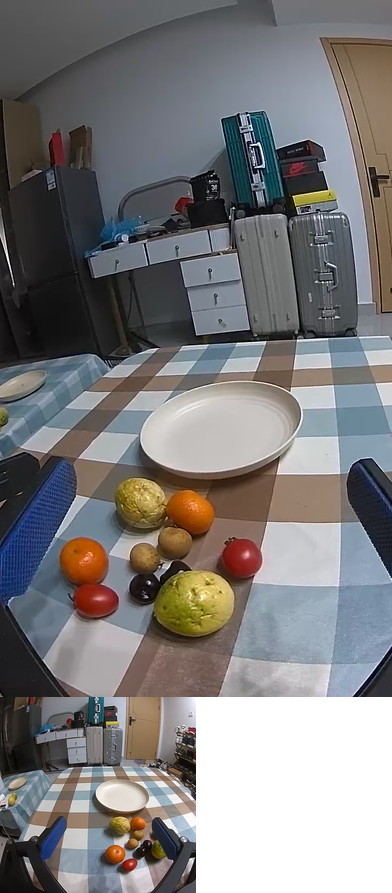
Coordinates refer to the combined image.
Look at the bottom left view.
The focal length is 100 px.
Question: Distance of the table at pixel (81, 786) relative to the plate at pixel (122, 798)?
Answer: It comes to 19.3 centimeters.

Question: Would you say the bumpy yellow guava at pixel (119, 825) sits under 10 centimeters away from the camera?
Answer: no

Question: camera to the red tomato at pixel (129, 864) distance pls
Answer: I'd say 16.1 centimeters.

Question: Say whether the plate at pixel (122, 798) is located less than 50 centimeters from the camera that shot this.
Answer: yes

Question: How do the table at pixel (81, 786) and the spot at pixel (159, 821) compare, which is closer to the camera?
Answer: The spot at pixel (159, 821) is closest.

Question: From the camera, how far is the spot at pixel (27, 835)?
Answer: The depth is 24.0 centimeters.

